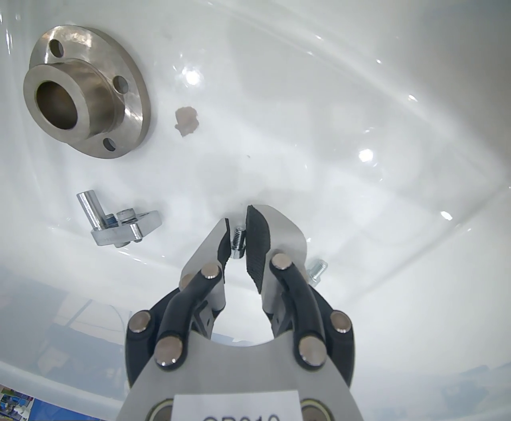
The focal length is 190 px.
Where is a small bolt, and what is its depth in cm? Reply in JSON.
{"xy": [237, 245], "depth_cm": 13.6}
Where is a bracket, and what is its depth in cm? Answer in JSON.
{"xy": [119, 228], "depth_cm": 12.3}
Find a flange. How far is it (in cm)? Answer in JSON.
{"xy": [85, 91], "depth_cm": 7.7}
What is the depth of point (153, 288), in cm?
18.8
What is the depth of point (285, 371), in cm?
5.4
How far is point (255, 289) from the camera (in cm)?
18.4
